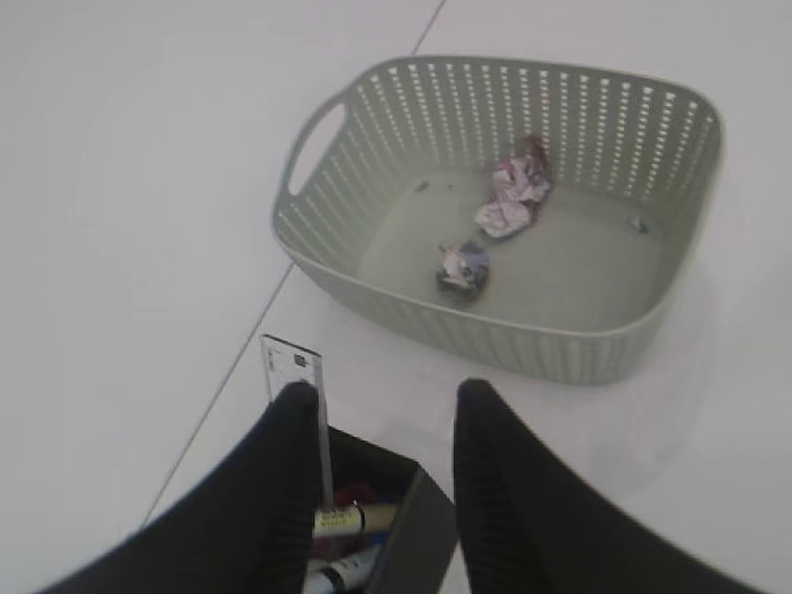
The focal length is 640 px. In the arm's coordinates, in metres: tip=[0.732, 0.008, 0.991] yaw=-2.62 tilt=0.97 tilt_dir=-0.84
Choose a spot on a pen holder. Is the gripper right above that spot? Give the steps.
Pen holder: at (411, 534)
Going straight down, the gripper lands at: (519, 579)
Gap right in the picture ≈ -0.031 m
Gap up in the picture ≈ 0.006 m
Picture right, in the arm's axes = (cos(yaw), sin(yaw)) = (cos(-2.62), sin(-2.62)) = (-0.867, -0.498)
Picture up, in the arm's axes = (-sin(yaw), cos(yaw)) = (0.498, -0.867)
Move = gap right × picture right + gap up × picture up = -0.031 × (-0.867, -0.498) + 0.006 × (0.498, -0.867) = (0.030, 0.010) m
Target = tip + move = (0.732, 0.008) + (0.030, 0.010) = (0.762, 0.018) m
Length of the move = √(0.030² + 0.010²) = 0.032 m
Lined up (within 0.02 m)? 0.032 ≥ 0.02, so no
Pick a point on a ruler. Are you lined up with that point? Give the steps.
Ruler: at (294, 365)
Going straight down, the gripper lands at: (519, 579)
Gap right in the picture ≈ -0.064 m
Gap up in the picture ≈ 0.060 m
Picture right, in the arm's axes = (cos(yaw), sin(yaw)) = (cos(-2.62), sin(-2.62)) = (-0.867, -0.498)
Picture up, in the arm's axes = (-sin(yaw), cos(yaw)) = (0.498, -0.867)
Move = gap right × picture right + gap up × picture up = -0.064 × (-0.867, -0.498) + 0.060 × (0.498, -0.867) = (0.085, -0.020) m
Target = tip + move = (0.732, 0.008) + (0.085, -0.020) = (0.817, -0.012) m
Length of the move = √(0.085² + (-0.020)²) = 0.087 m
Lined up (within 0.02 m)? 0.087 ≥ 0.02, so no
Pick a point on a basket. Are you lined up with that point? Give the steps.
Basket: at (346, 245)
Going straight down, the gripper lands at: (519, 579)
Gap right in the picture ≈ -0.085 m
Gap up in the picture ≈ 0.192 m
Picture right, in the arm's axes = (cos(yaw), sin(yaw)) = (cos(-2.62), sin(-2.62)) = (-0.867, -0.498)
Picture up, in the arm's axes = (-sin(yaw), cos(yaw)) = (0.498, -0.867)
Move = gap right × picture right + gap up × picture up = -0.085 × (-0.867, -0.498) + 0.192 × (0.498, -0.867) = (0.169, -0.124) m
Target = tip + move = (0.732, 0.008) + (0.169, -0.124) = (0.901, -0.116) m
Length of the move = √(0.169² + (-0.124)²) = 0.210 m
Lined up (within 0.02 m)? 0.210 ≥ 0.02, so no
